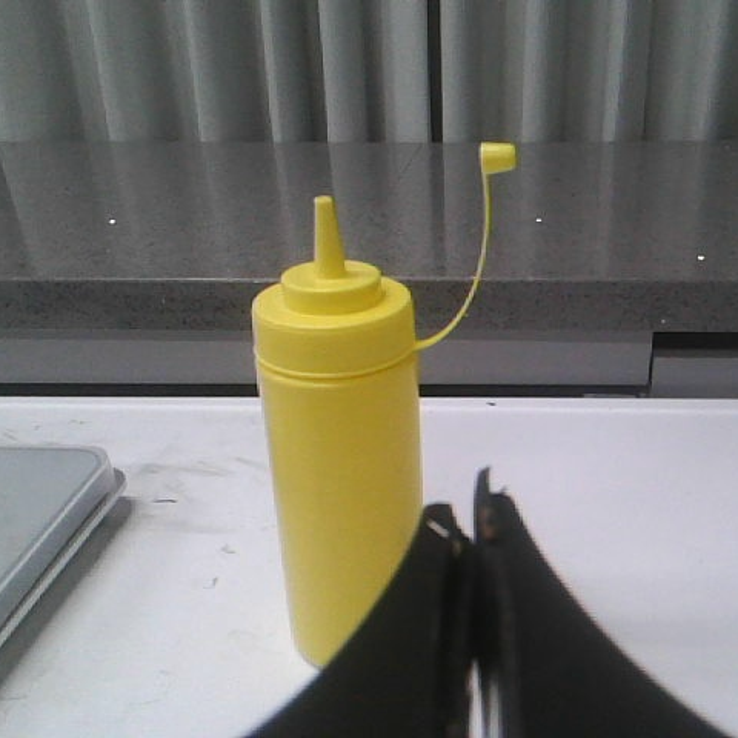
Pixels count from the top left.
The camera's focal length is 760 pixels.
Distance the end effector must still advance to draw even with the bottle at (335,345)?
roughly 15.2 centimeters
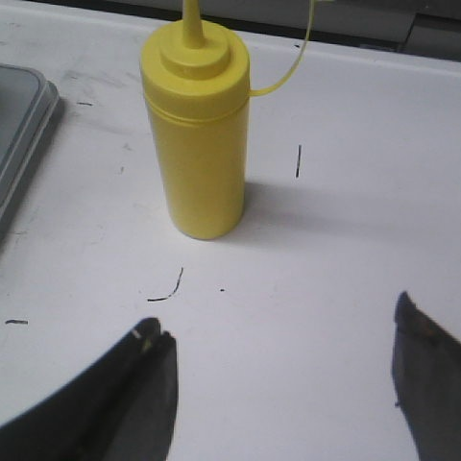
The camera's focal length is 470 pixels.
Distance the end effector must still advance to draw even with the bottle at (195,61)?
roughly 16.3 centimeters
